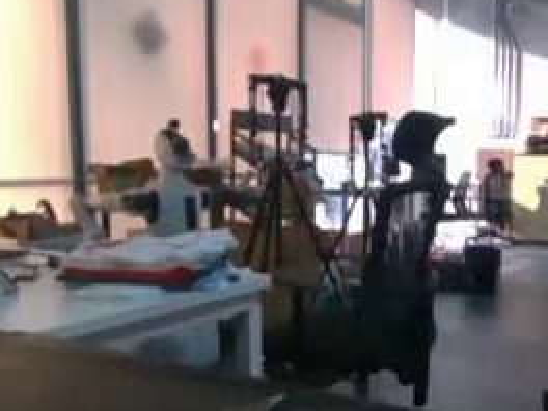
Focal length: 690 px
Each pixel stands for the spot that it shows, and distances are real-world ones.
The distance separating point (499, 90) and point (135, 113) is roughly 3.9 m.
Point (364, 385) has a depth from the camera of 2.3 m.
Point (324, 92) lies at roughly 6.5 m from the camera.
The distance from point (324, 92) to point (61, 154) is 2.8 m.
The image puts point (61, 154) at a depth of 4.3 m.
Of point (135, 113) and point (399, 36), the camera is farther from point (399, 36).
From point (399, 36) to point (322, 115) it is 1.5 m.
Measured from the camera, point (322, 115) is 6.5 m away.
